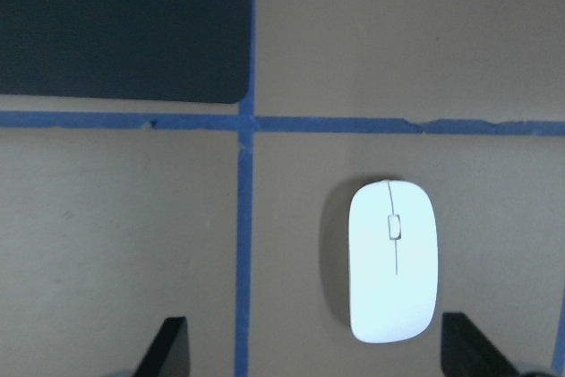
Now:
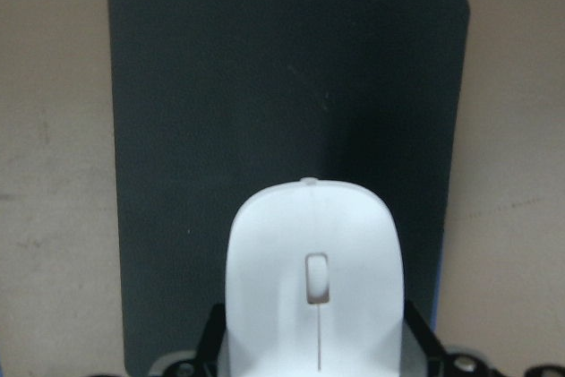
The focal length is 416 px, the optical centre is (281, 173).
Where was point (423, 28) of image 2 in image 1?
out of view
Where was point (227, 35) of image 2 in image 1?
out of view
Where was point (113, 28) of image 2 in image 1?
out of view
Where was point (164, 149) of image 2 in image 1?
out of view
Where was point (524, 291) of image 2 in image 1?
[331, 8]
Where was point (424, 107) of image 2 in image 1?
out of view
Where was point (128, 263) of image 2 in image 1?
out of view
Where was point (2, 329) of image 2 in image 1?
out of view
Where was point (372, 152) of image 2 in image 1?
out of view
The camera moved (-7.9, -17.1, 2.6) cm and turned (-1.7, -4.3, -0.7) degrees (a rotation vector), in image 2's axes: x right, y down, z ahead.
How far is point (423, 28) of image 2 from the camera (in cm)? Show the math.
In image 1: out of view, so can't triangulate
Depth by eye ≈ 19.2 cm
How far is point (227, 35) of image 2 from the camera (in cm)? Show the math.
In image 1: out of view, so can't triangulate
Depth by eye ≈ 19.2 cm
